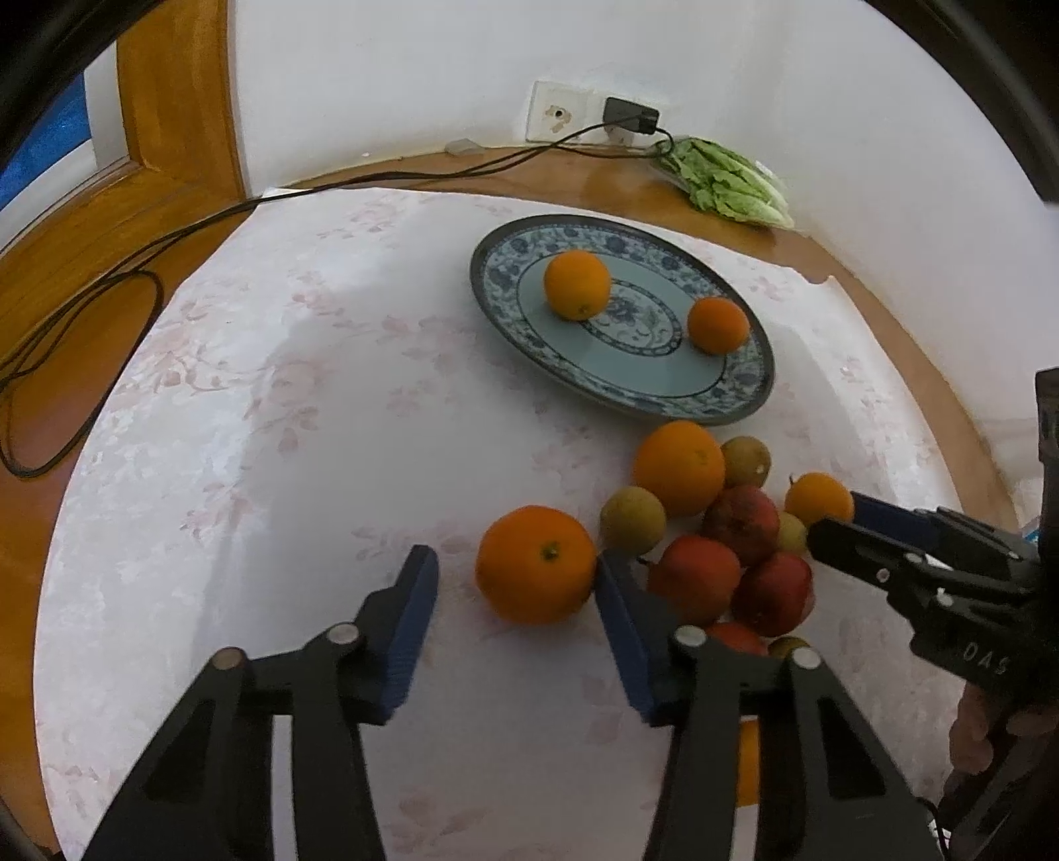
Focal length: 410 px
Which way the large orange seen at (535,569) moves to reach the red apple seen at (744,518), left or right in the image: right.
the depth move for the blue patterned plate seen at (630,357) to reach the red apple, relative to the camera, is closer
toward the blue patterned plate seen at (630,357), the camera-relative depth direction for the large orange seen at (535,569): farther
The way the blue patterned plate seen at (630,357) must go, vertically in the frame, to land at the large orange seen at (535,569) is down.
